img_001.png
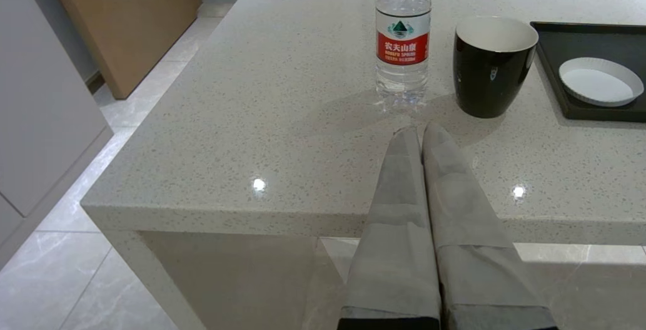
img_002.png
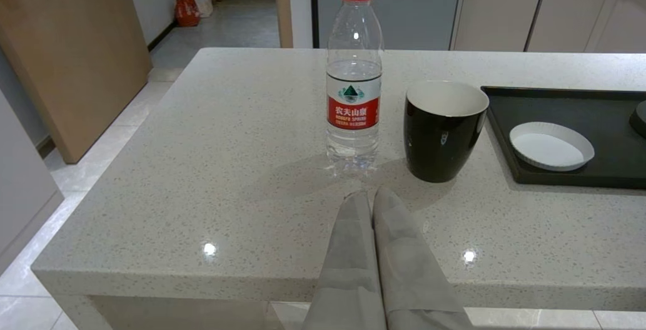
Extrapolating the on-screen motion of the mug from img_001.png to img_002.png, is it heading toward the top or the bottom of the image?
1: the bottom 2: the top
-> 1
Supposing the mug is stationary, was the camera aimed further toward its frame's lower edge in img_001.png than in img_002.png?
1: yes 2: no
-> 1
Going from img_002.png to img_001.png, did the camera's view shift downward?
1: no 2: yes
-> 2
